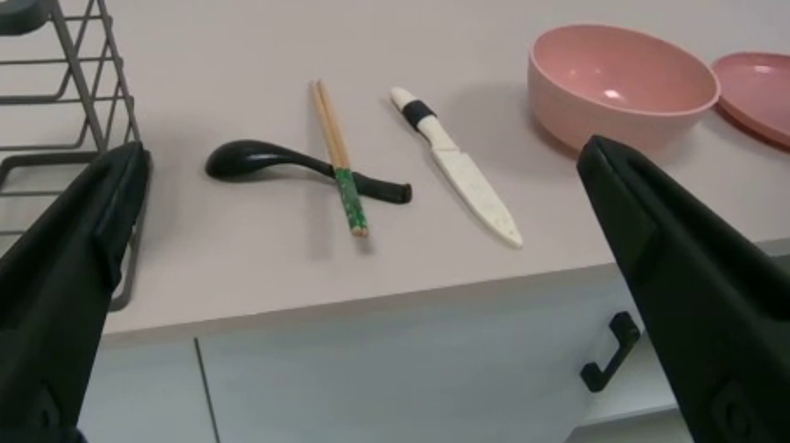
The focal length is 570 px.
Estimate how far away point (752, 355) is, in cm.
7.6
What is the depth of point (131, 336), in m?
0.35
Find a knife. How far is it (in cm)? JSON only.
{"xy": [458, 167], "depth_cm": 46.4}
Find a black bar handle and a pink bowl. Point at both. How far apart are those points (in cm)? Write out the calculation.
Black bar handle: pixel (597, 376), depth ~ 53.6 cm
Pink bowl: pixel (625, 89), depth ~ 52.9 cm
Offset across the image ~ 27.1 cm
Depth offset = 53.6 - 52.9 = 0.7 cm
Distance = sqrt(offset across the image**2 + depth offset**2) = sqrt(27.1**2 + 0.7**2) = 27.1 cm
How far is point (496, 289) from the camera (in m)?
0.39
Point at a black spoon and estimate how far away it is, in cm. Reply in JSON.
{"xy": [242, 157], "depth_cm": 44.9}
